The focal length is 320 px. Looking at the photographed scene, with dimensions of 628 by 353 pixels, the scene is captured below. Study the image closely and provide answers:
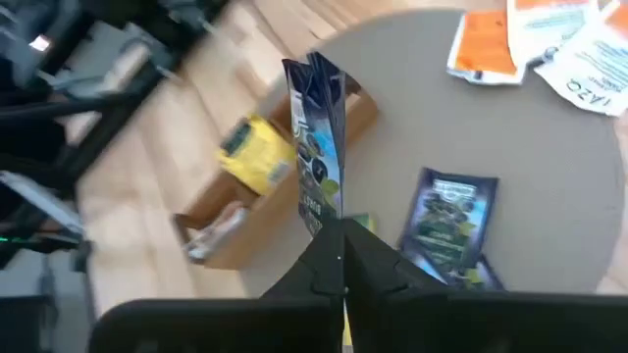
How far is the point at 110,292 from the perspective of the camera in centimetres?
48.4

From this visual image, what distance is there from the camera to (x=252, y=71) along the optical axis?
1.487 feet

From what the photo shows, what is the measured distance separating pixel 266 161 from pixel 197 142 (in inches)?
7.18

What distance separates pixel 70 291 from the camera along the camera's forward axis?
2.032m

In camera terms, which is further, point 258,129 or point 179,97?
point 179,97

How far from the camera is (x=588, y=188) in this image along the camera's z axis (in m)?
0.229

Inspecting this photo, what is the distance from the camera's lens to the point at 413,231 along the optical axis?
0.277 meters

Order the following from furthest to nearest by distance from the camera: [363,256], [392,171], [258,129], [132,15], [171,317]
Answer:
1. [132,15]
2. [258,129]
3. [392,171]
4. [363,256]
5. [171,317]

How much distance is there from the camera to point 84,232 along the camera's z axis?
1.861 feet

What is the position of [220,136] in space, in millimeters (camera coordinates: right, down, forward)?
(-129, -59, 451)

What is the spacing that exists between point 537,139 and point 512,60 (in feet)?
0.240

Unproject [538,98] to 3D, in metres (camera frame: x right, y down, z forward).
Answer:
(0.188, -0.066, 0.260)

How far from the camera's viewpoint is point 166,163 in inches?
19.64

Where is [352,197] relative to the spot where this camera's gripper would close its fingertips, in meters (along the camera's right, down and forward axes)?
(0.031, 0.001, 0.212)

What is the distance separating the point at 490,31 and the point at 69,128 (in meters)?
0.835

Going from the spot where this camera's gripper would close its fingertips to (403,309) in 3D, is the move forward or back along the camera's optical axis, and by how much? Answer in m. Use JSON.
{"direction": "back", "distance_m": 0.056}

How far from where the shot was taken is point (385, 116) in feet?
1.074

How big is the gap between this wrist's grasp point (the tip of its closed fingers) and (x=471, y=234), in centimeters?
18.5

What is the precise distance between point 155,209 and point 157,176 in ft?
0.175

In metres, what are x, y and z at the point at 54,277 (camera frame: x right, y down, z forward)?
(-1.787, 0.685, 2.189)

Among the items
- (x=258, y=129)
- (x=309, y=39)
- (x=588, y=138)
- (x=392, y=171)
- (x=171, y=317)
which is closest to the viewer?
(x=171, y=317)

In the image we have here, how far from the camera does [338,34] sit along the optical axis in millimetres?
391

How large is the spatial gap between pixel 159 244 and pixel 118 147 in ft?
0.807

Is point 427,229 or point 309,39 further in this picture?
point 309,39

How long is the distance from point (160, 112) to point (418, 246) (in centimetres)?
47.9

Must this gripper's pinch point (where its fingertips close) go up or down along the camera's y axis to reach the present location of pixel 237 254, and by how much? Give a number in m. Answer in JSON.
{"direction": "down", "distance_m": 0.065}

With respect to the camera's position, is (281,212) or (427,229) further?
(281,212)
